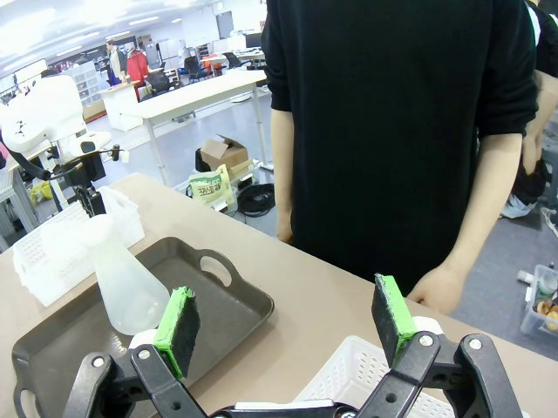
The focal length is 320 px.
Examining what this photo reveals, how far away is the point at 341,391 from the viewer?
316mm

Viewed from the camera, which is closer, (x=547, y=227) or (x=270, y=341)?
(x=270, y=341)

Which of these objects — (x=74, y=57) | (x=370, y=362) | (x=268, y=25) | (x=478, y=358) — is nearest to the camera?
(x=478, y=358)

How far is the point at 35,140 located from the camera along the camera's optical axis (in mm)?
446

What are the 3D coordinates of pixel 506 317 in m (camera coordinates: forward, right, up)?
(1.165, 1.073, -0.480)

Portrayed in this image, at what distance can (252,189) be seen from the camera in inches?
92.46

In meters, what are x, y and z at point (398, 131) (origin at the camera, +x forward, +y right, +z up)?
(0.378, 0.152, 0.110)

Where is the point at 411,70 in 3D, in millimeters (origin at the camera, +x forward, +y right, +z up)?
(330, 158, 175)

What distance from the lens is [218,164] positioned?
7.418 ft

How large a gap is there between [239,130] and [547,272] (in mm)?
3535

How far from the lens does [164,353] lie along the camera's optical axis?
0.312ft

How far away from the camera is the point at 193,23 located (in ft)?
17.576

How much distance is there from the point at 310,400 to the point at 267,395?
0.081 m

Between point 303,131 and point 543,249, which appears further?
point 543,249

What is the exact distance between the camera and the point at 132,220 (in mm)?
579

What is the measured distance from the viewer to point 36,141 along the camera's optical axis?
1.472 feet

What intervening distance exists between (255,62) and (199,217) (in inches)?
228.78

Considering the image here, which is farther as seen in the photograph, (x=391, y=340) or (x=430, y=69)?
(x=430, y=69)

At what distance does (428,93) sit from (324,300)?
311mm

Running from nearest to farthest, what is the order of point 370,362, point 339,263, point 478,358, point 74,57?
point 478,358 < point 370,362 < point 339,263 < point 74,57

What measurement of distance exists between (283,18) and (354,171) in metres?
0.254

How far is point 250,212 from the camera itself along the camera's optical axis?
7.219 ft

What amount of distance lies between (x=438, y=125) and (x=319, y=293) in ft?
0.933
